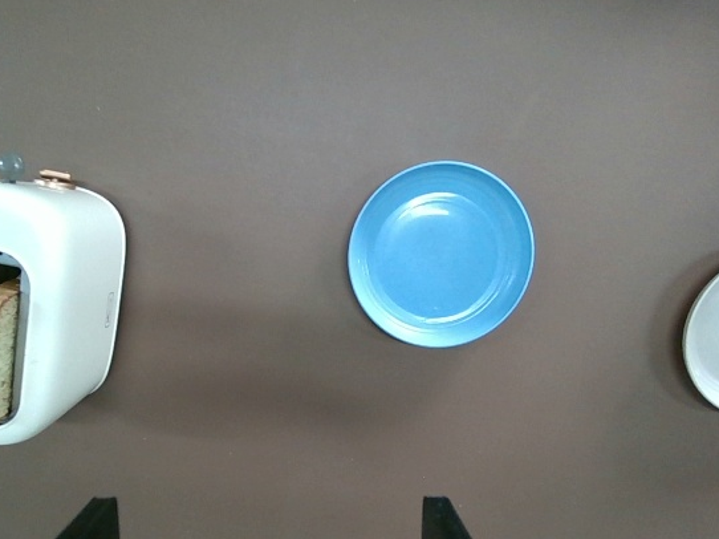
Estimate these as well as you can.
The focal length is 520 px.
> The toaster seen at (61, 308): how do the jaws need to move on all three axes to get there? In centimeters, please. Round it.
left 19 cm, up 4 cm, forward 27 cm
